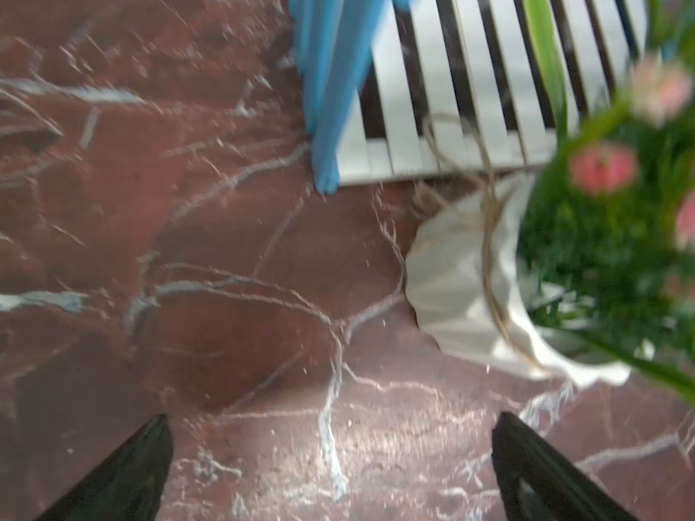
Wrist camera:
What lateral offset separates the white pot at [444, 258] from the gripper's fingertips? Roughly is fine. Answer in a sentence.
That's 53 mm right.
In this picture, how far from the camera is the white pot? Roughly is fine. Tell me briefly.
154 mm.
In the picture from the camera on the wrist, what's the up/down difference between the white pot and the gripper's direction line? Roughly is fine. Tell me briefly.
Looks like 12 mm up.
